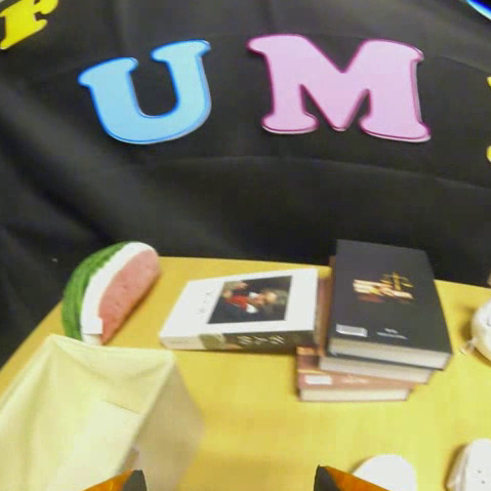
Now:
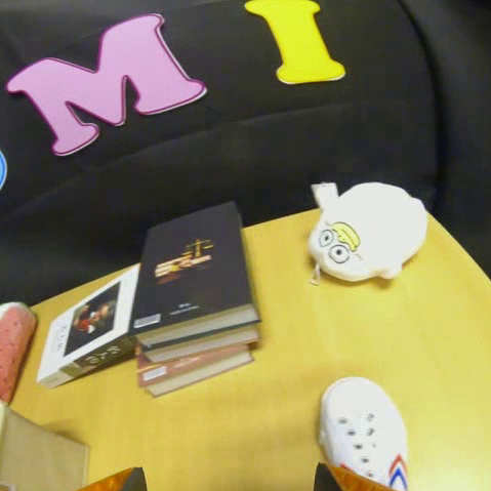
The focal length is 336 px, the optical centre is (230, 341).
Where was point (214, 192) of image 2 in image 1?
[384, 229]
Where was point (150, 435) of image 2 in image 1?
[286, 434]
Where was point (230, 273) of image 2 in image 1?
[429, 317]
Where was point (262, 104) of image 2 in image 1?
[463, 170]
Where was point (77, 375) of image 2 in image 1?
[211, 348]
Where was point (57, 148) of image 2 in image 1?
[268, 122]
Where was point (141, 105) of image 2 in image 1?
[368, 123]
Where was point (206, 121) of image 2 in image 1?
[412, 164]
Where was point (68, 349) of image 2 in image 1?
[214, 318]
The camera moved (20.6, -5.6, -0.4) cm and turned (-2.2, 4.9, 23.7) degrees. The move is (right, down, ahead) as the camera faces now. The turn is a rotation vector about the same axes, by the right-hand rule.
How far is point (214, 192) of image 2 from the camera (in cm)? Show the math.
In image 1: (384, 229)
Lens distortion: too large to triangulate
Depth by eye ≈ 73.1 cm
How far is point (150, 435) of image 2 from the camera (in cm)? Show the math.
In image 1: (286, 434)
Lens distortion: too large to triangulate
Depth by eye ≈ 46.5 cm
